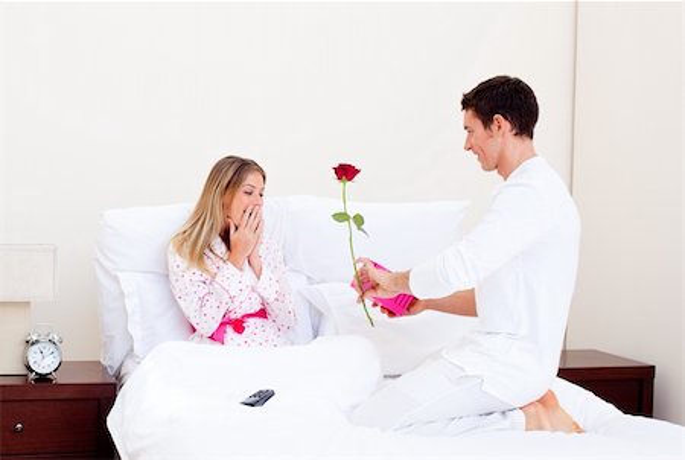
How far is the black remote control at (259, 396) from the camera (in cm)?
254.3
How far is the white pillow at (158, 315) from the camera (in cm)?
327.0
